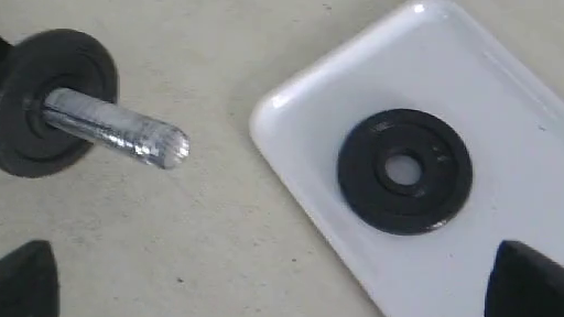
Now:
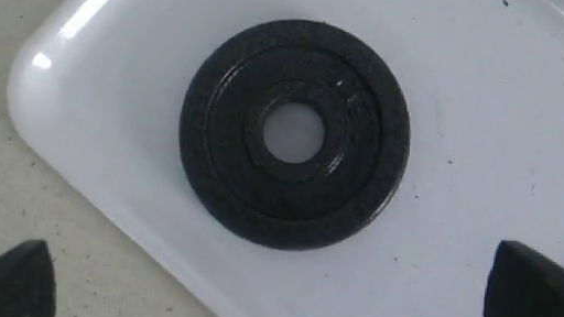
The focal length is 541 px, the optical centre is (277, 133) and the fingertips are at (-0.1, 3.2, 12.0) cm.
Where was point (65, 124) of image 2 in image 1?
[277, 139]
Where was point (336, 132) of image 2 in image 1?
[429, 173]
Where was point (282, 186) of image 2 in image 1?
[391, 194]
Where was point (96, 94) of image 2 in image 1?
[296, 128]
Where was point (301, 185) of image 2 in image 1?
[402, 196]
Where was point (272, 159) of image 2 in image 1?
[388, 179]
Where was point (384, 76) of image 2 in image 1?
[462, 150]
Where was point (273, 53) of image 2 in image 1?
[399, 125]
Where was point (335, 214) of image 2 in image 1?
[420, 216]
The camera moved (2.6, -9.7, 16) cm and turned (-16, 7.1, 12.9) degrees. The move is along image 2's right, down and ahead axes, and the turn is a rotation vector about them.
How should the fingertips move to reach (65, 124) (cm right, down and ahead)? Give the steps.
Match in image 1: (277, 139)
Lens distortion: small
Corrected for the turn = (277, 139) rotated by (16, -7.1, -12.9) degrees = (192, -7)
Disparity in y = -7 - 124 = -131 px
Pixels from centre = -7 - 133 = -140 px
Depth = (focal length · move down - pixels from centre · move ahead) / disparity = (541 · (-9.7) - (-140) · 16) / (-131) = (-5247.7 - (-2240)) / (-131) = -3007.7 / (-131) = 23.0 cm
Right of the camera = (x - centre x) · depth / focal length = (65 - 277) · 23.0 / 541 = -9.0 cm
Down from the camera = (y - centre y) · depth / focal length = (124 - 133) · 23.0 / 541 = -0.4 cm
From the fingertips = (right, down, depth) - fingertips = (-9.0, -0.4, 23.0) - (-0.1, 3.2, 12.0) = (-8.9, -3.6, 11.0) cm
Would closing now pinch that exact spot? no
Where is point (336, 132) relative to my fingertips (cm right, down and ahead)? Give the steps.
Match in image 1: (429, 173)
Lens distortion: small
Corrected for the turn = (429, 173) rotated by (16, -7.1, -12.9) degrees = (350, -6)
Disparity in y = -6 - 132 = -138 px
Pixels from centre = -6 - 133 = -139 px
Depth = (focal length · move down - pixels from centre · move ahead) / disparity = (541 · (-9.7) - (-139) · 16) / (-138) = (-5247.7 - (-2224)) / (-138) = -3023.7 / (-138) = 21.9 cm
Right of the camera = (x - centre x) · depth / focal length = (336 - 277) · 21.9 / 541 = 2.4 cm
Down from the camera = (y - centre y) · depth / focal length = (132 - 133) · 21.9 / 541 = 0.0 cm
From the fingertips = (right, down, depth) - fingertips = (2.4, 0.0, 21.9) - (-0.1, 3.2, 12.0) = (2.5, -3.2, 9.9) cm
Would closing now pinch that exact spot? no
